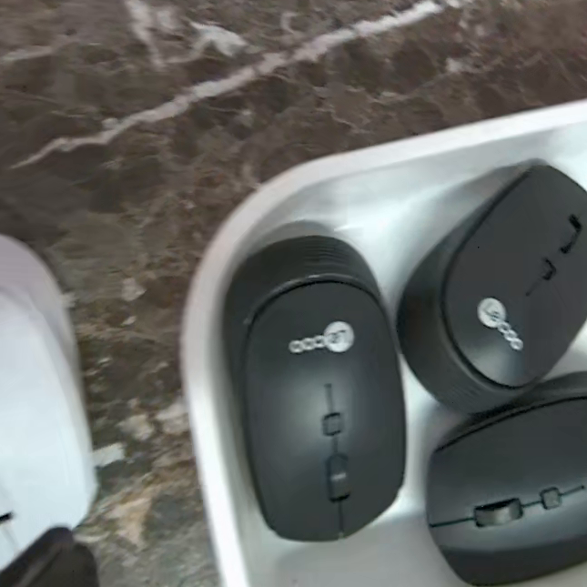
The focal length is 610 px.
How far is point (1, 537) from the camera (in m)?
0.186
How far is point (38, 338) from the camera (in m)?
0.184
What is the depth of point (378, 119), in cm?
24.2
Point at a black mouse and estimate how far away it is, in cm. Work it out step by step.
Position in the image: (544, 479)
Edges: (507, 407), (581, 562)
Size in pixels = √((581 − 507)² + (562 − 407)²) = 172 px
True size ≈ 5.8 cm
Depth = focal length × true size / size in pixels = 610 × 5.8 / 172 = 20.6 cm
